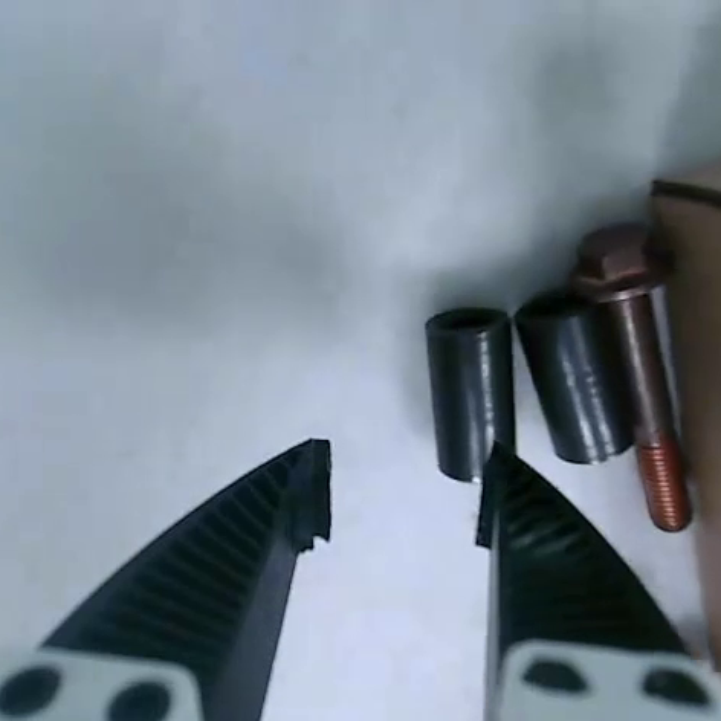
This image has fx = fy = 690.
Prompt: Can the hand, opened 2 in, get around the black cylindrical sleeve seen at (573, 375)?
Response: Yes.

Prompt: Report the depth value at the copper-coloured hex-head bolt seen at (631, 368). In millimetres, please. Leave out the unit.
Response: 144

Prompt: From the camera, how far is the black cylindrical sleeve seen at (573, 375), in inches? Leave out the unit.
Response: 5.6

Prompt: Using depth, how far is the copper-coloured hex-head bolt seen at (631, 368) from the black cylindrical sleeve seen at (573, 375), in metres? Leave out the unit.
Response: 0.013

